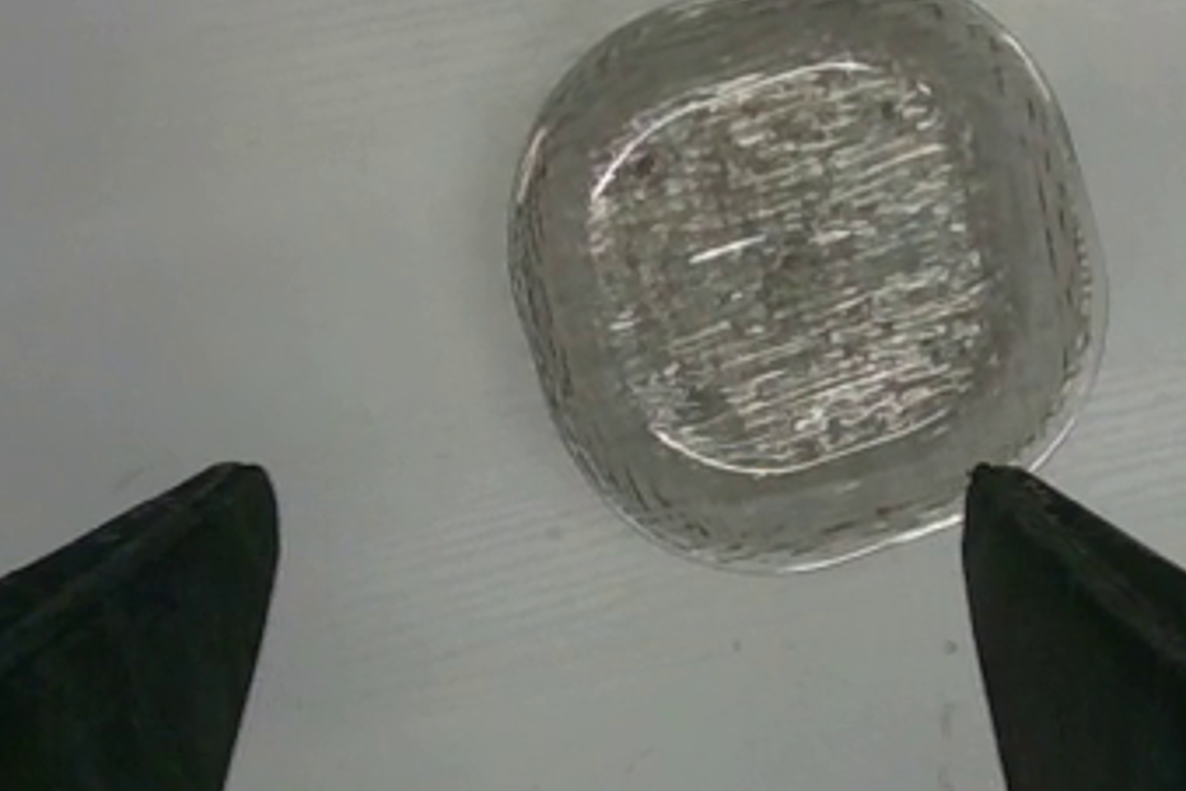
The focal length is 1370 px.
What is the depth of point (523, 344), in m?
0.365
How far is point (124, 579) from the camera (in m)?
0.109
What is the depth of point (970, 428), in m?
0.376
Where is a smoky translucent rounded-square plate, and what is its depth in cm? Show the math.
Pixel: (809, 264)
Edge pixels: (534, 349), (1080, 185)
Apparent span = √((1080 − 534)² + (349 − 185)²) = 570 px
Actual span ≈ 15.3 cm
Distance from the camera = focal length × actual span / apparent span = 1370 × 15.3 / 570 = 36.8 cm
